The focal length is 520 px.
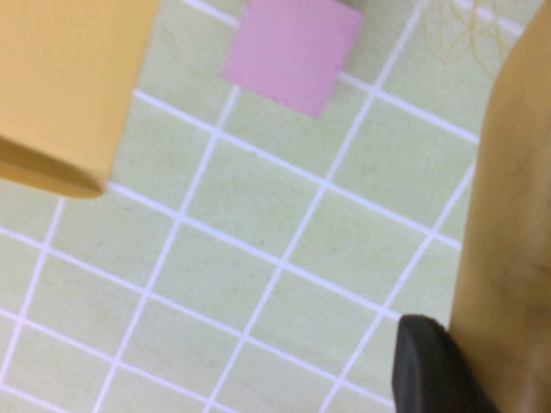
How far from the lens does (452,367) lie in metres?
0.092

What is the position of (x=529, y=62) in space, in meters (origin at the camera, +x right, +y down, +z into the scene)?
(0.042, -0.026, 0.087)

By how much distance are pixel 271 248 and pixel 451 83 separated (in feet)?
0.316

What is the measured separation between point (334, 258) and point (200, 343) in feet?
0.248

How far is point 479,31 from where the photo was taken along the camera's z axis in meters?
0.190

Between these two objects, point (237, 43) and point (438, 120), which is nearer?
point (237, 43)

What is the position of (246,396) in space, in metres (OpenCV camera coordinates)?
(-0.013, 0.086, 0.251)

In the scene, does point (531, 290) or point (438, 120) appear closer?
point (531, 290)

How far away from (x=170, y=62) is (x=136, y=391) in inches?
6.17

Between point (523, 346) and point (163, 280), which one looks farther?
point (163, 280)

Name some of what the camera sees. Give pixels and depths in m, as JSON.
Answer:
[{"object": "gripped handle", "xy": [507, 242], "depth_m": 0.087}, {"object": "cube", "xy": [293, 43], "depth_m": 0.161}]

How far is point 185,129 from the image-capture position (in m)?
0.209

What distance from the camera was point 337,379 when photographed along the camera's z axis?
24.4 cm

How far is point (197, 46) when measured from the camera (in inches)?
7.79

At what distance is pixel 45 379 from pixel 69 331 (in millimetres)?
32

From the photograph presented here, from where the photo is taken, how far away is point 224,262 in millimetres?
228

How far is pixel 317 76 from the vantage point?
0.535ft

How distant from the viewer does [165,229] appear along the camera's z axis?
224mm
